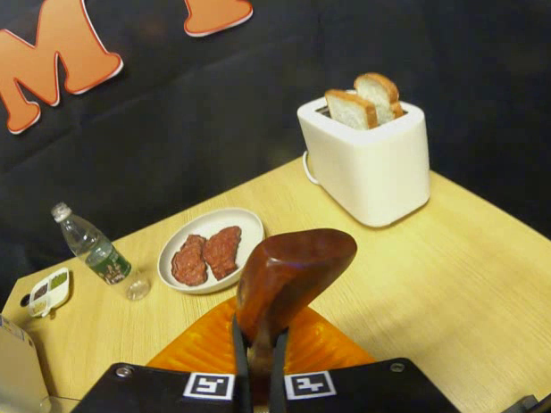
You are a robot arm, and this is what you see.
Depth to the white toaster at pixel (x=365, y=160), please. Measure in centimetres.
Roughly 30.8 cm.
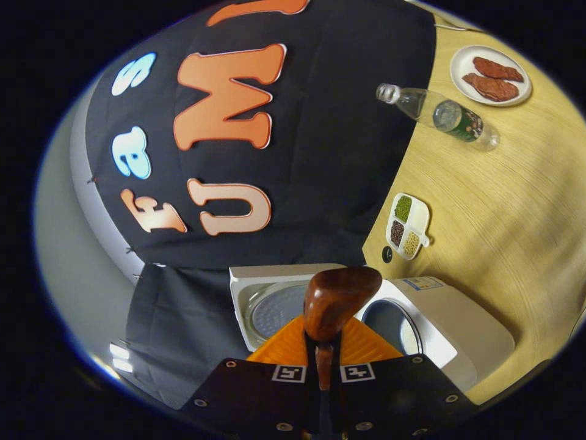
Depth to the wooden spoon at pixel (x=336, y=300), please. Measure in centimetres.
Roughly 7.5 cm.
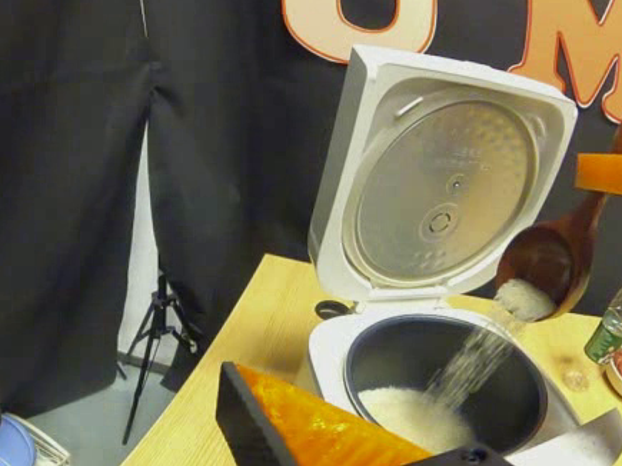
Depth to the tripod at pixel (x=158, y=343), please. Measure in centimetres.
Roughly 128.4 cm.
